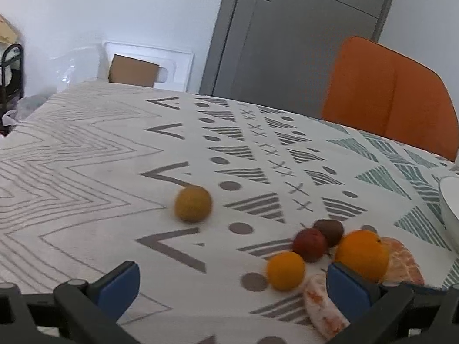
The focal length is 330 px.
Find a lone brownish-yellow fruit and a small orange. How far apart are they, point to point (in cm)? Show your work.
Lone brownish-yellow fruit: pixel (193, 204), depth ≈ 22.2 cm
Small orange: pixel (284, 272), depth ≈ 19.4 cm
Difference across the image ≈ 7.1 cm
Depth difference = 22.2 - 19.4 = 2.8 cm
Straight-line distance = √(difference across the image² + depth difference²) = √(7.1² + 2.8²) = 7.6 cm
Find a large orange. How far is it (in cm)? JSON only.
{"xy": [361, 254], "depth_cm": 20.9}
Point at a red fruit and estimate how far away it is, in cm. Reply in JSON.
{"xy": [309, 244], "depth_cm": 22.1}
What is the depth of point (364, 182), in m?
0.35
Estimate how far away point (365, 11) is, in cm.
146.1
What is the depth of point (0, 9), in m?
1.16
